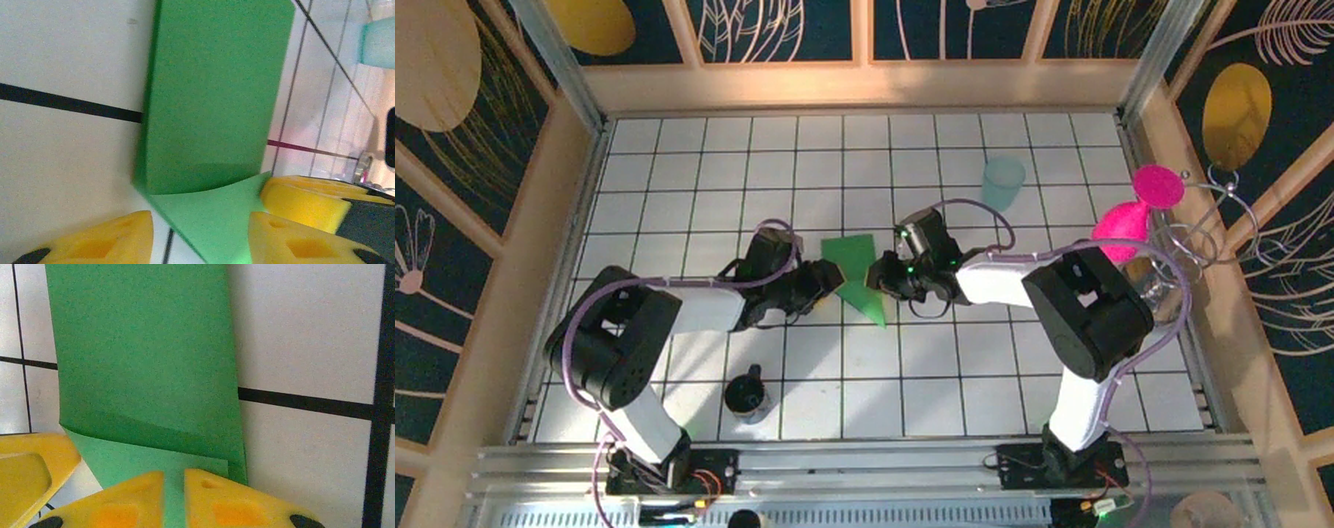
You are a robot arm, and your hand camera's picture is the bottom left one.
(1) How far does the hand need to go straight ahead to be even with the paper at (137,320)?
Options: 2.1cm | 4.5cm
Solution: 4.5cm
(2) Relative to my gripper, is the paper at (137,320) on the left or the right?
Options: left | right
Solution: left
